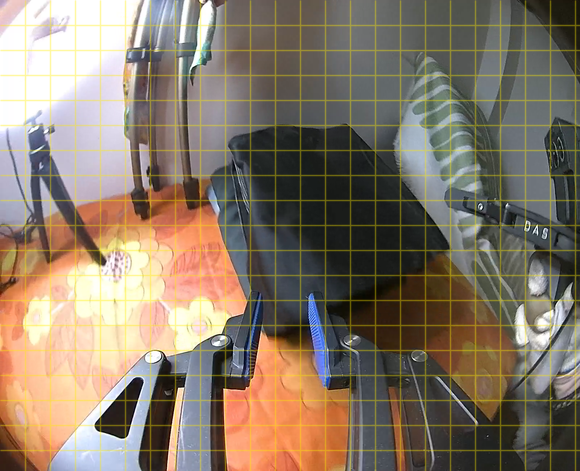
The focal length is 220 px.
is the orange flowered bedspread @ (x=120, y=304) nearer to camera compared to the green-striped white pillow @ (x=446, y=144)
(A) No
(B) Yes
(B) Yes
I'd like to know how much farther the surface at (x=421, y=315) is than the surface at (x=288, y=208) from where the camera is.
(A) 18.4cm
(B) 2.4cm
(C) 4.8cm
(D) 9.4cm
(D) 9.4cm
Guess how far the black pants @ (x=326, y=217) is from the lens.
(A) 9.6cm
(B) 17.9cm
(B) 17.9cm
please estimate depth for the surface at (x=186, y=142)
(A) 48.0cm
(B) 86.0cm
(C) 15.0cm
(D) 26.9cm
(D) 26.9cm
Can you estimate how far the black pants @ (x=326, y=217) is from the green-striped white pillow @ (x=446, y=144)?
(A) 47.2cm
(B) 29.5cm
(A) 47.2cm
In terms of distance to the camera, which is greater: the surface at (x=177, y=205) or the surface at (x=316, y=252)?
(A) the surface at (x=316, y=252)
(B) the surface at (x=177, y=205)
(B) the surface at (x=177, y=205)
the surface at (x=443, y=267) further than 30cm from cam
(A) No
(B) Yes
(B) Yes
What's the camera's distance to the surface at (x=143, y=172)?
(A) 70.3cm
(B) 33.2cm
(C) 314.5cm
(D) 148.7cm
(B) 33.2cm
